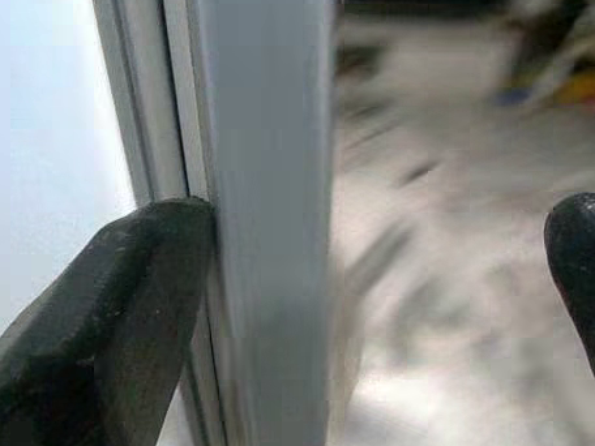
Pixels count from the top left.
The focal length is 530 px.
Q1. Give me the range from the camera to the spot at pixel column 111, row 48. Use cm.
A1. 9.6

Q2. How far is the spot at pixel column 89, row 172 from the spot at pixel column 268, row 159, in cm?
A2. 4.1

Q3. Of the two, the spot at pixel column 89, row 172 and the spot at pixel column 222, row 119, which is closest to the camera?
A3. spot at pixel column 222, row 119

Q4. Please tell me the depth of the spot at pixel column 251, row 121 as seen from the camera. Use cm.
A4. 8.8

